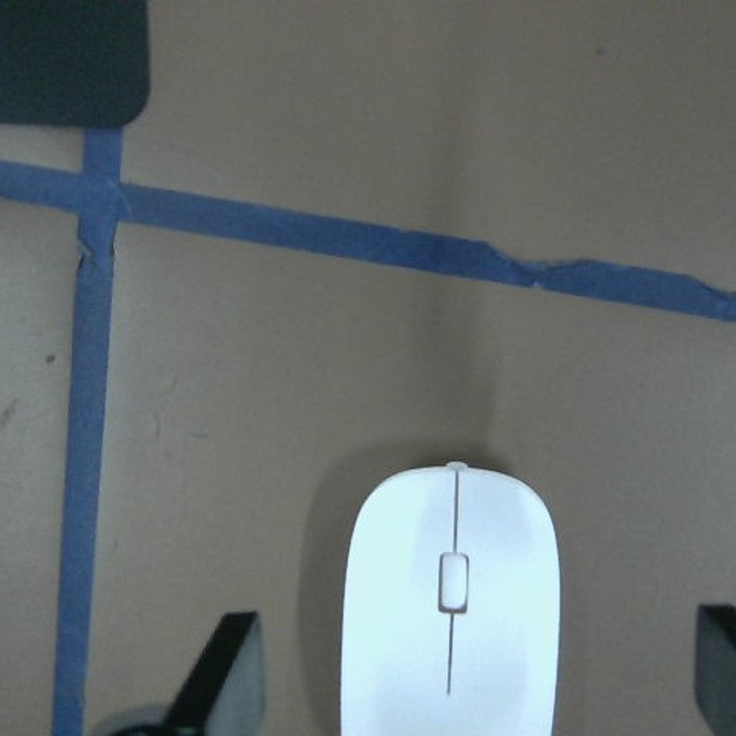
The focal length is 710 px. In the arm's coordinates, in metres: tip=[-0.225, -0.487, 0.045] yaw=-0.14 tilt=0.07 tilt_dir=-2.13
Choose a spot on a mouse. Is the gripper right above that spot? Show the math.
Mouse: at (451, 586)
Where the gripper would land: (472, 582)
Error right in the picture ~ -0.005 m
Error up in the picture ~ -0.001 m
Picture right, in the arm's axes = (cos(yaw), sin(yaw)) = (cos(-0.14), sin(-0.14)) = (0.990, -0.140)
Picture up, in the arm's axes = (-sin(yaw), cos(yaw)) = (0.140, 0.990)
Move = error right * picture right + error up * picture up = -0.005 * (0.990, -0.140) + (-0.001) * (0.140, 0.990) = (-0.005, 0.000) m
Target = tip + move = (-0.225, -0.487) + (-0.005, 0.000) = (-0.230, -0.487) m
Length of the move = sqrt((-0.005)**2 + 0.000**2) = 0.005 m
Lined up (within 0.02 m)? 0.005 < 0.02, so yes
